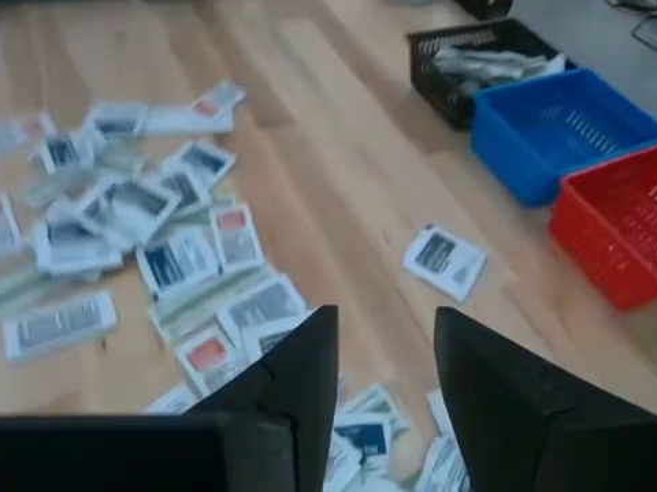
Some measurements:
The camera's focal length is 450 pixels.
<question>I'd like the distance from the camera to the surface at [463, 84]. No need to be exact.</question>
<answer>~17 inches</answer>
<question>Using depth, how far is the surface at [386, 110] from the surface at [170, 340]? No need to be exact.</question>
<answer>~12 inches</answer>
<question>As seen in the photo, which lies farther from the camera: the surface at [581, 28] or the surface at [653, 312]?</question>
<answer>the surface at [581, 28]</answer>
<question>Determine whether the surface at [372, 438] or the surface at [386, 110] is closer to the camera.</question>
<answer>the surface at [372, 438]</answer>
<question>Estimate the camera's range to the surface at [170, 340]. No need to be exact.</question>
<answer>~12 inches</answer>
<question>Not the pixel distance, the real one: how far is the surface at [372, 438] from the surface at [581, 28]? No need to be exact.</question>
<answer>~118 inches</answer>
